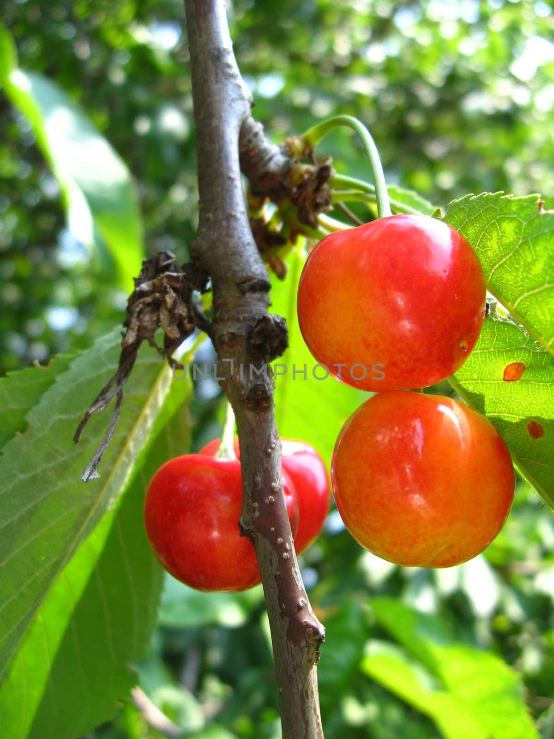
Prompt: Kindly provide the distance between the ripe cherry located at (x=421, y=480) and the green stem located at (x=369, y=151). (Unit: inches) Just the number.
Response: 1.7

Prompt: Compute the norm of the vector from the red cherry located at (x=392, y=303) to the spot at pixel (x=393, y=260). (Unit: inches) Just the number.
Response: 0.2

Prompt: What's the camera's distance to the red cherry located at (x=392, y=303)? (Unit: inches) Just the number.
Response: 4.2

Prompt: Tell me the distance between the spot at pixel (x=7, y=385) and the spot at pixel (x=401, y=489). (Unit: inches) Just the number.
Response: 2.4

